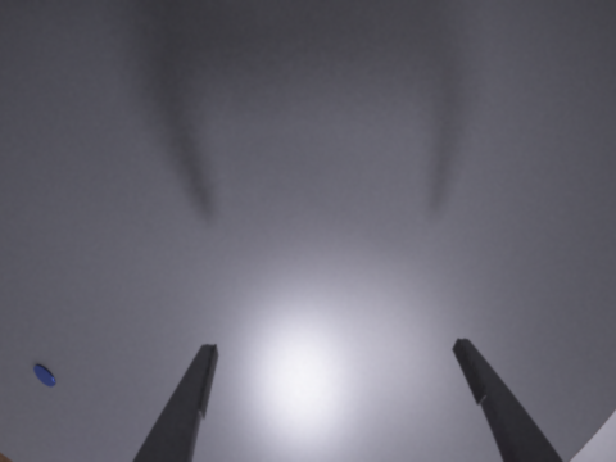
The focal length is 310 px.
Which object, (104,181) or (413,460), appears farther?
(413,460)

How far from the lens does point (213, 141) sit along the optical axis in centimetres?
11.7

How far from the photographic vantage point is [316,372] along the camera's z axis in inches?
6.09

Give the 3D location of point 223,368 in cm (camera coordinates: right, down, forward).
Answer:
(-4.5, 7.5, 15.0)

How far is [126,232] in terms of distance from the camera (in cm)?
12.5

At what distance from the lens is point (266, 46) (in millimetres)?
108

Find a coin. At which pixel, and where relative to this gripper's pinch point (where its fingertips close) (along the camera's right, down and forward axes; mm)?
(44, 375), offset (-201, 62, 40)

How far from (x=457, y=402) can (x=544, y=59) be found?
22.4 centimetres

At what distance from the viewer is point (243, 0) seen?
0.331 feet

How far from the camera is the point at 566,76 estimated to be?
0.388ft

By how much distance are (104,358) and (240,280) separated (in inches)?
4.17

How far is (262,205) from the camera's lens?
0.13m

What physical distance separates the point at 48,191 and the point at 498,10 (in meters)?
0.25

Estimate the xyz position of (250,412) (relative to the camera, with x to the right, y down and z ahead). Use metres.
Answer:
(-0.033, 0.110, 0.161)

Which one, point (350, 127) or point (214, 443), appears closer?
point (350, 127)

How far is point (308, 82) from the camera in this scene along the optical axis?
11.4cm

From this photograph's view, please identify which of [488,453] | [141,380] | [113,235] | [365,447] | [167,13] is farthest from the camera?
[488,453]

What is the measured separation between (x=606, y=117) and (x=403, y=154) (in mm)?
167
